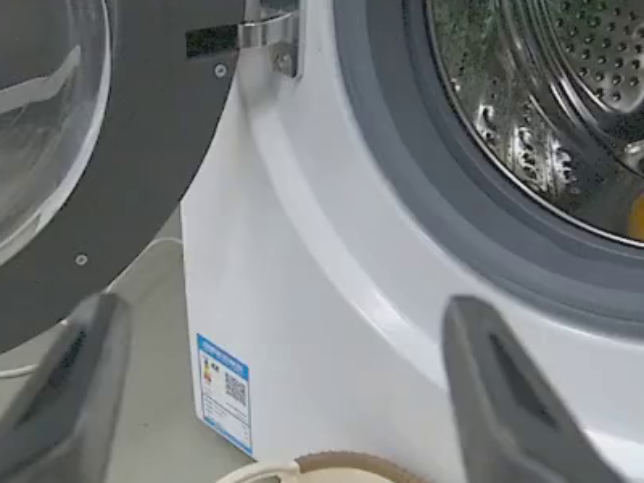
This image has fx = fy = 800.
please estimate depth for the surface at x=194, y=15 47 centimeters.
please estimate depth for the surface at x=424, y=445 56 centimeters.
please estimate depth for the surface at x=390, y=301 55 centimeters.
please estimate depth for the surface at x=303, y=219 57 centimeters.
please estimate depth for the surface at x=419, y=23 52 centimeters.
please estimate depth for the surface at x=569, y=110 81 centimeters.
